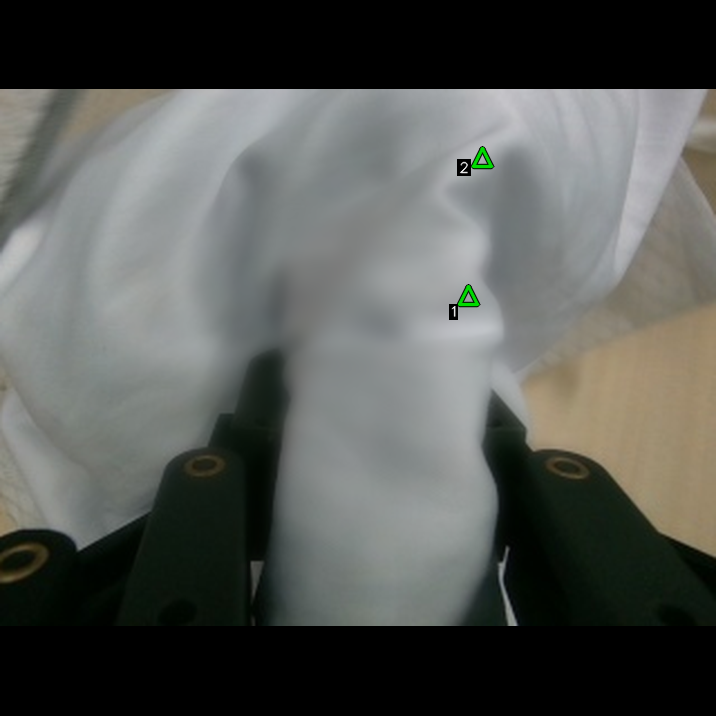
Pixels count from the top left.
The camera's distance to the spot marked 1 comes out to 8.0 centimetres.
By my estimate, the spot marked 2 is 8.8 centimetres from the camera.
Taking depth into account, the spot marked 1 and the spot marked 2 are 2.7 centimetres apart.
